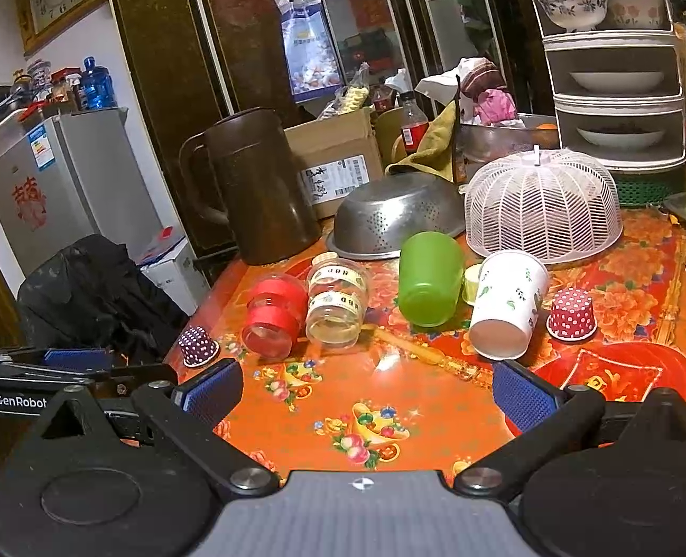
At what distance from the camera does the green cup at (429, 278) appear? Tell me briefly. Estimated at 14.1 inches.
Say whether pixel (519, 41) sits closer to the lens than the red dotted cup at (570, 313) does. no
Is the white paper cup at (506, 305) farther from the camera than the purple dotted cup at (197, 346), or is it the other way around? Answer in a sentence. The purple dotted cup is farther.
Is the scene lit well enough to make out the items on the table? Yes, the table is brightly lit and its items are easy to make out.
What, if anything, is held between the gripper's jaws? The gripper isn't holding anything; its jaws are open and empty.
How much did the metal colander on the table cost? Can't tell from the photo.
